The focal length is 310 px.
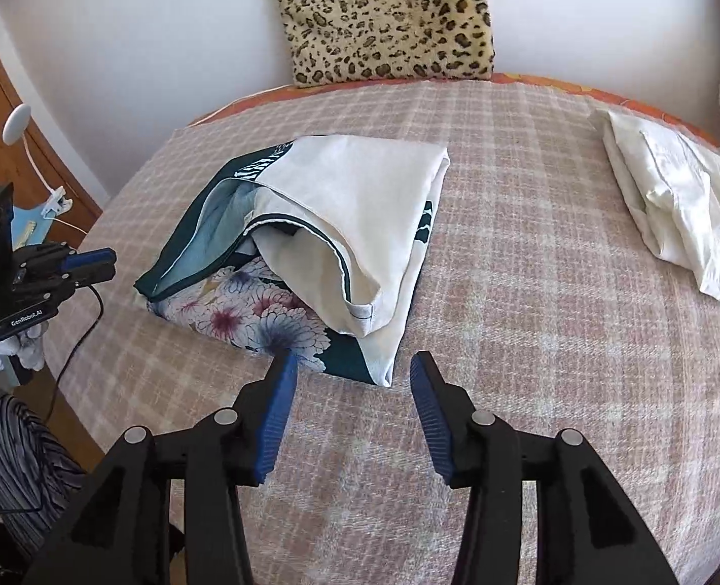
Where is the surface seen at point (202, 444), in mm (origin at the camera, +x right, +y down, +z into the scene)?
(-37, 37, 62)

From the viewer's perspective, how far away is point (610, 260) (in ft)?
0.57

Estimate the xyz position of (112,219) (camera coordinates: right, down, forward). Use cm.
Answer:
(-45.4, -13.0, 43.2)

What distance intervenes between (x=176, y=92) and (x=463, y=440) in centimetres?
102.0

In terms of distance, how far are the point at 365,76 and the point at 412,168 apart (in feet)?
1.07

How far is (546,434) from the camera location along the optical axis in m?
0.13

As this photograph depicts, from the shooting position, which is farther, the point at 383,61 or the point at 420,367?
the point at 383,61

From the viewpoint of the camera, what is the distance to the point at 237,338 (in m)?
0.19

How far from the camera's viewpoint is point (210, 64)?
1.848 feet

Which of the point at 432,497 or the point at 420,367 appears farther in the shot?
the point at 432,497

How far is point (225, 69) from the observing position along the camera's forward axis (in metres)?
0.57

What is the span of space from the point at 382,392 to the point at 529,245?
142 millimetres

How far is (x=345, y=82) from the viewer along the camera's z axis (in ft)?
1.51

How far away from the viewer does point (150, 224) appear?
0.35 meters

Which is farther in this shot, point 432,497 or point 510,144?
point 510,144

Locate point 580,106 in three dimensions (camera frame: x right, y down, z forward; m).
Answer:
(0.296, -0.240, 0.282)

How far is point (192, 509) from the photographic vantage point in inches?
1.69

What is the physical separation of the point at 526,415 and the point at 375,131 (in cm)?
31.5

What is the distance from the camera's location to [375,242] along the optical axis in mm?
206

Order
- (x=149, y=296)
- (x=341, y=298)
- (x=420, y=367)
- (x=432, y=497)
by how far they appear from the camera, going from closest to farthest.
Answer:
(x=420, y=367)
(x=432, y=497)
(x=341, y=298)
(x=149, y=296)

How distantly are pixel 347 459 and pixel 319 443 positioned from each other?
19 mm

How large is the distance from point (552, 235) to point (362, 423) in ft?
0.60

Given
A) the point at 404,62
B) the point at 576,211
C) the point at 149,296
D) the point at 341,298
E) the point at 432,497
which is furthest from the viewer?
the point at 404,62
